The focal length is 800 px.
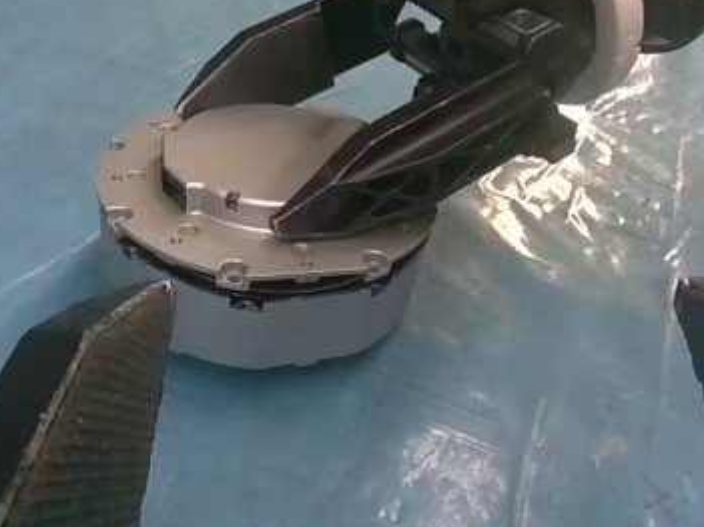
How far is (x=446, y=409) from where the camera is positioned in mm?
211

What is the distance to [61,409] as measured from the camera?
0.07 meters

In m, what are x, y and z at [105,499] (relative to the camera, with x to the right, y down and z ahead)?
(-0.025, 0.024, 0.080)

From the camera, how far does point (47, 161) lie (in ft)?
0.88

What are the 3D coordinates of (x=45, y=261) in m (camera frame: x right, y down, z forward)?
(-0.091, -0.001, 0.232)

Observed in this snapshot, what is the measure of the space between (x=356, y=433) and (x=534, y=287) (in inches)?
3.43

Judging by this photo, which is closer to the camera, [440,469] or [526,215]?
[440,469]

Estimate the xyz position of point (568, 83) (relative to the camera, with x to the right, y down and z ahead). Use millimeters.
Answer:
(59, -49, 215)

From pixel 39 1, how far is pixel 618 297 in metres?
0.29

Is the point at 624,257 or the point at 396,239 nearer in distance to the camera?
the point at 396,239

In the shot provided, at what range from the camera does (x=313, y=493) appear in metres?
0.19

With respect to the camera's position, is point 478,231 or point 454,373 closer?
point 454,373

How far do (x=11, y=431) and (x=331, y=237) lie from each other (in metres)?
0.13

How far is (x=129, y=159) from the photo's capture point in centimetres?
21.3

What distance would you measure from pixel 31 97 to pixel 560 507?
23.7 centimetres

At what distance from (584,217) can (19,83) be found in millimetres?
223

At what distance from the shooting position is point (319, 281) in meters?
0.19

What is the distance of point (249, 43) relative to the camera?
224 millimetres

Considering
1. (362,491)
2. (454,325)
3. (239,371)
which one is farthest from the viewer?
(454,325)

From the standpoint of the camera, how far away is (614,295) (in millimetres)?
258

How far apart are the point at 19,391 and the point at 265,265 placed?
0.376ft

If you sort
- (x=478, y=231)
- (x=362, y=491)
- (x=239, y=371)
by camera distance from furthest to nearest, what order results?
(x=478, y=231) > (x=239, y=371) > (x=362, y=491)

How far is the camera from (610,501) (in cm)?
19.8
